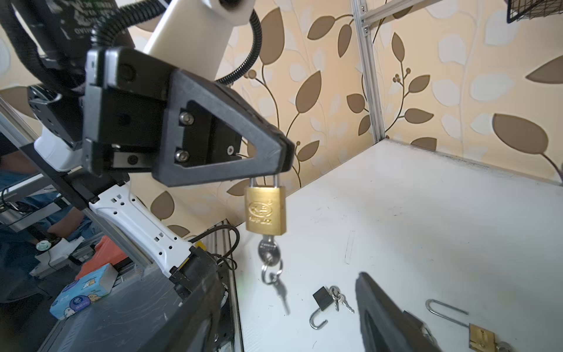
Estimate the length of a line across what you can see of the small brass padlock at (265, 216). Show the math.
True size ≈ 2.5 cm
Endpoints: (265, 186), (266, 234)
Size in pixels = sqrt((266 - 265)^2 + (234 - 186)^2) = 48 px
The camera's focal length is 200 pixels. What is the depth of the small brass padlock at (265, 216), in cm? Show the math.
Depth = focal length * true size / size in pixels = 200 * 2.5 / 48 = 10.4 cm
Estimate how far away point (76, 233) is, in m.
1.018
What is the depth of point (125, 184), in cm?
39.9
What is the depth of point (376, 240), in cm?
46.0
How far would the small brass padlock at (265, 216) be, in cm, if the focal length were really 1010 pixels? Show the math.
Depth = focal length * true size / size in pixels = 1010 * 2.5 / 48 = 52.6 cm
